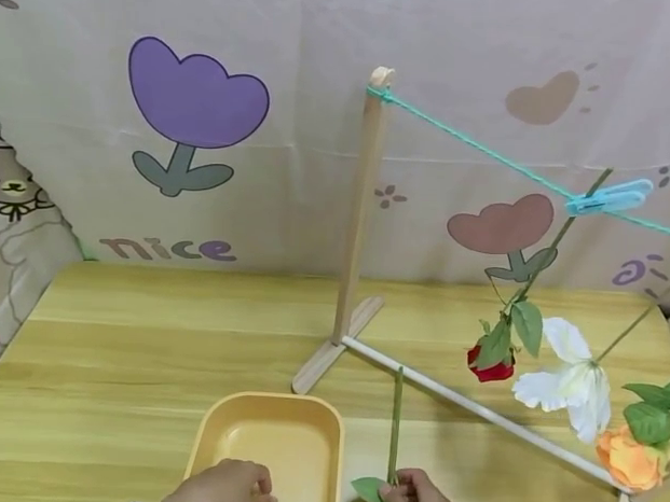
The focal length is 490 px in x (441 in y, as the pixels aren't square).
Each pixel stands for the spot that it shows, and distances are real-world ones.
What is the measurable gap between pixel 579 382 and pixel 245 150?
45.5 cm

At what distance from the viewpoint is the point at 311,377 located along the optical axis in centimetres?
67.2

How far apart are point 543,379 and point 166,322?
1.753 ft

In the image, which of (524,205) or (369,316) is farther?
(369,316)

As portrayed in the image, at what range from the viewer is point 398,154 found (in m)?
0.587

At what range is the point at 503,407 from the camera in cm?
63.2

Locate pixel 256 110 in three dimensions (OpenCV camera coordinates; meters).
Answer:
(-0.086, -0.172, 0.555)

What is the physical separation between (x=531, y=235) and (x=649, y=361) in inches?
11.11

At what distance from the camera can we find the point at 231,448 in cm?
59.2

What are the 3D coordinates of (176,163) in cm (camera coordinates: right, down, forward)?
(-19.2, -11.8, 61.6)

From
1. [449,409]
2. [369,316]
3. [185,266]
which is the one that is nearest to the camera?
[449,409]

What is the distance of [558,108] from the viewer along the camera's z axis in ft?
1.786

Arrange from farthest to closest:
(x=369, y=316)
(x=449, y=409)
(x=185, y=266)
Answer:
1. (x=185, y=266)
2. (x=369, y=316)
3. (x=449, y=409)

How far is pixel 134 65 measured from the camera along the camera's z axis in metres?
0.518

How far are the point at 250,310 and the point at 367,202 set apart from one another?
367mm

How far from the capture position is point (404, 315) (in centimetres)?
82.6

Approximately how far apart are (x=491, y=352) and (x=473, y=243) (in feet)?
0.912

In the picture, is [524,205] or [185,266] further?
[185,266]

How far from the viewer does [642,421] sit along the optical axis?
0.456 metres

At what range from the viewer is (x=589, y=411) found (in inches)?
17.75

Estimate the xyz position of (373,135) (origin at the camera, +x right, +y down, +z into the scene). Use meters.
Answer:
(0.033, -0.110, 0.425)

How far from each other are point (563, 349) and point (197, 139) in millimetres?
478
